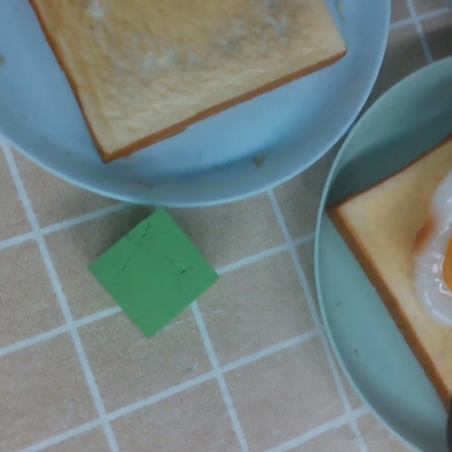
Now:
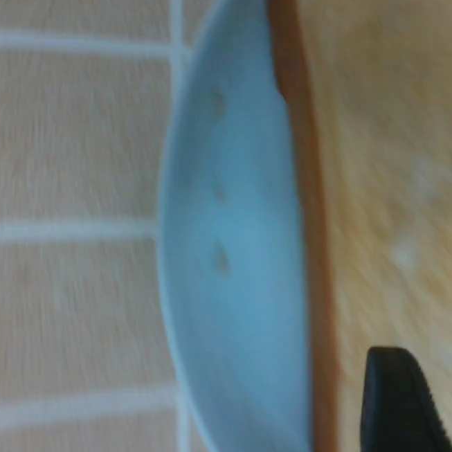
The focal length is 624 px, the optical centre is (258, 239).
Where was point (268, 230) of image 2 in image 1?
[29, 39]
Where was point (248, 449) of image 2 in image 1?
[42, 149]
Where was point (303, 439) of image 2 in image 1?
[90, 149]
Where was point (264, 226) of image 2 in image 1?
[25, 37]
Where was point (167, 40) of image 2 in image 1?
out of view
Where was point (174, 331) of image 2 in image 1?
out of view
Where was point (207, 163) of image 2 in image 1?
out of view
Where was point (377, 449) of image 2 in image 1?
on the gripper
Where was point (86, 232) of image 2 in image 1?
out of view
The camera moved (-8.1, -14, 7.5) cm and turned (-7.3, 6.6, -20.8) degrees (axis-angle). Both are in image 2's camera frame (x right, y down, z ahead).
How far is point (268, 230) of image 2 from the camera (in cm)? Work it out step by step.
Same point in image 1: (29, 39)
Lens distortion: small
With the camera's turn undone = (29, 39) rotated by (7.3, -6.6, 20.8) degrees = (41, -154)
Shift in y = -154 - 230 = -384 px
Pixels from centre = -154 - 239 = -393 px
Depth = (focal length * move down - pixels from centre * move ahead) / shift = (624 * (-14) - (-393) * 7.5) / (-384) = (-8736 - (-2947.5)) / (-384) = -5788.5 / (-384) = 15.1 cm
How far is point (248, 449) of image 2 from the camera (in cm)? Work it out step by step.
Same point in image 1: (42, 149)
Lens distortion: small
With the camera's turn undone = (42, 149) rotated by (7.3, -6.6, 20.8) degrees = (16, -30)
Shift in y = -30 - 449 = -479 px
Pixels from centre = -30 - 239 = -269 px
Depth = (focal length * move down - pixels from centre * move ahead) / shift = (624 * (-14) - (-269) * 7.5) / (-479) = (-8736 - (-2017.5)) / (-479) = -6718.5 / (-479) = 14.0 cm
